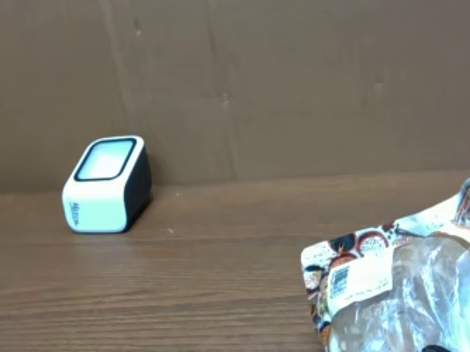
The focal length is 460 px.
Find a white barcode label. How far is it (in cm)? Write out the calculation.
Pixel: (359, 278)
Endpoints: (328, 293), (391, 265)
Size in pixels = √((391 − 328)² + (293 − 265)²) = 69 px
True size ≈ 4.2 cm
Distance from the camera = focal length × true size / size in pixels = 460 × 4.2 / 69 = 28.0 cm
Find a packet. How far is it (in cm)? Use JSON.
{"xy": [425, 280], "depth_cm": 23.7}
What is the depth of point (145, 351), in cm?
36.8
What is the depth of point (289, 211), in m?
0.534
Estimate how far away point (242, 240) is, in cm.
49.7
